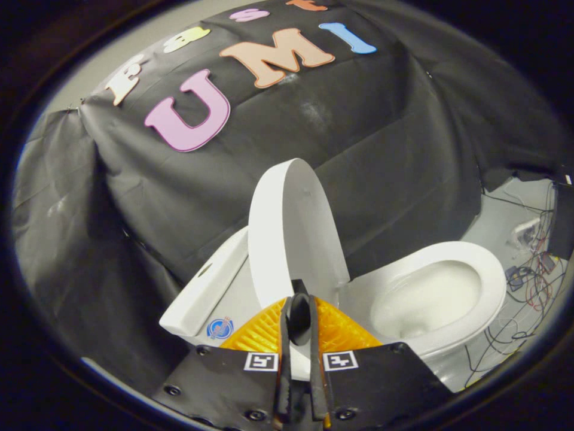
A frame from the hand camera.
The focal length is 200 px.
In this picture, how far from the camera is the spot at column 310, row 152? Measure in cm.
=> roughly 60.9 centimeters
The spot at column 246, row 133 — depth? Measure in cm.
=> roughly 58.0 centimeters
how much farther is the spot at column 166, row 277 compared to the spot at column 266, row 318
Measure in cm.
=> roughly 48.5 centimeters
